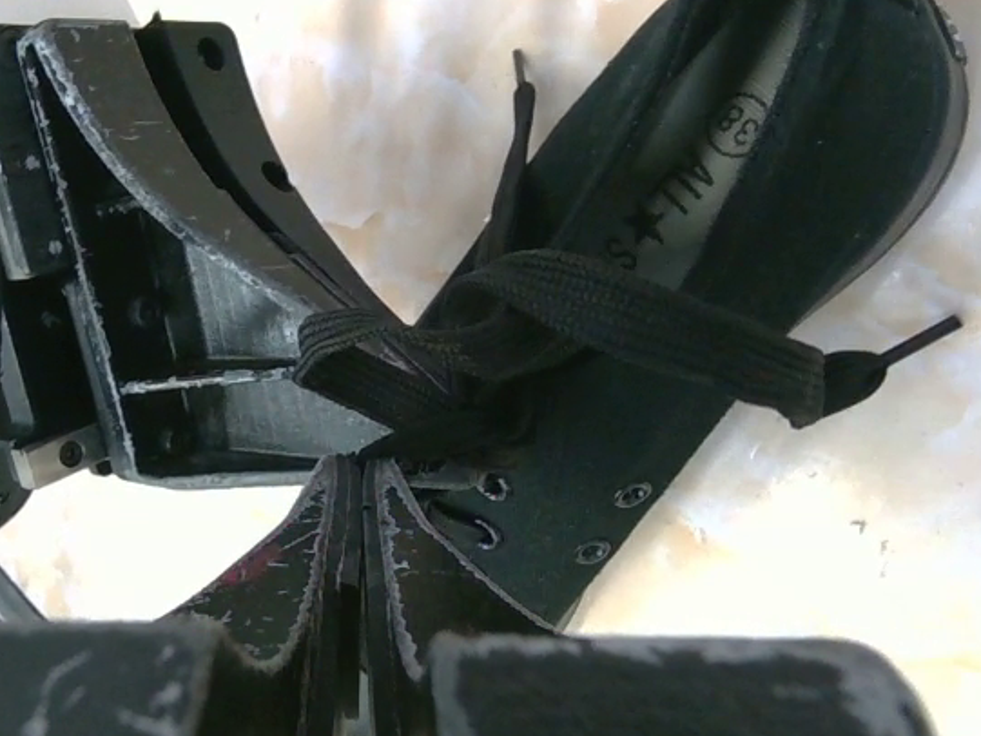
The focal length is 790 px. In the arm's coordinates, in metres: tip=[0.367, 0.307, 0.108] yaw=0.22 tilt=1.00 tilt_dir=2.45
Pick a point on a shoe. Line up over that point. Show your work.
Shoe: pixel (592, 289)
Spot straight below the gripper: (590, 400)
Error right in the picture ~ 0.044 m
Error up in the picture ~ 0.035 m
Picture right, in the arm's axes = (cos(yaw), sin(yaw)) = (cos(0.22), sin(0.22)) = (0.976, 0.218)
Picture up, in the arm's axes = (-sin(yaw), cos(yaw)) = (-0.218, 0.976)
Move = error right * picture right + error up * picture up = 0.044 * (0.976, 0.218) + 0.035 * (-0.218, 0.976) = (0.035, 0.044) m
New position = tip + move = (0.367, 0.307) + (0.035, 0.044) = (0.402, 0.351) m
Length of the move = sqrt(0.035**2 + 0.044**2) = 0.056 m
Already lined up (within 0.02 m)? 0.056 >= 0.02, so no
